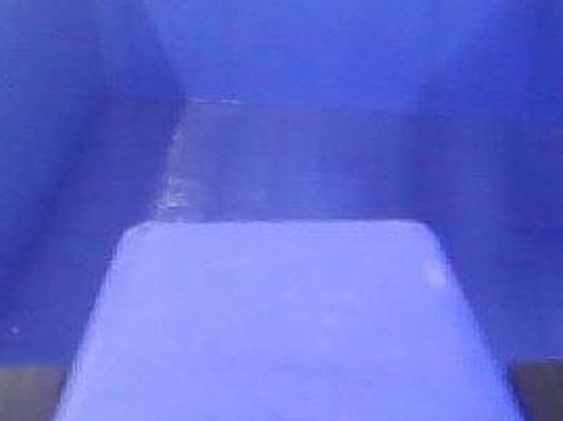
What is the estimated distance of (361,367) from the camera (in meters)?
0.087

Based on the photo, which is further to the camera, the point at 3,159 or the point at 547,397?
the point at 3,159

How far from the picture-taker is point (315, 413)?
81 mm

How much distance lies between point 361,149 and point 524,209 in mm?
114

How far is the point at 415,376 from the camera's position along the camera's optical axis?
86 millimetres

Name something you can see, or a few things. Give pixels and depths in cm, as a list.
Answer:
- large open blue bin (351, 105): 71.0 cm

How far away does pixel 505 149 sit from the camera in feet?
2.192

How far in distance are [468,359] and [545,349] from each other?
450 millimetres

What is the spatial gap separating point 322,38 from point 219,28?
0.069 m

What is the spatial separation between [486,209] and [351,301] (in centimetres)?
53.1

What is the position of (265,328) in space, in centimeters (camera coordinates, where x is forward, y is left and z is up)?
(9.2, 0.1, -1.0)

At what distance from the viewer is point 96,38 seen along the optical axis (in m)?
0.677

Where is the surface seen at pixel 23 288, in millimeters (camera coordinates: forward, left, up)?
(556, 138, -42)

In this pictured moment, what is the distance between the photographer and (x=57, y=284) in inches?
22.06

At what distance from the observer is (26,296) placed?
21.70 inches

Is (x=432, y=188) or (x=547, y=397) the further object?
(x=432, y=188)

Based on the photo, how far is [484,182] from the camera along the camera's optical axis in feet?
2.088

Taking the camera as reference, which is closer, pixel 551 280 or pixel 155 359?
pixel 155 359
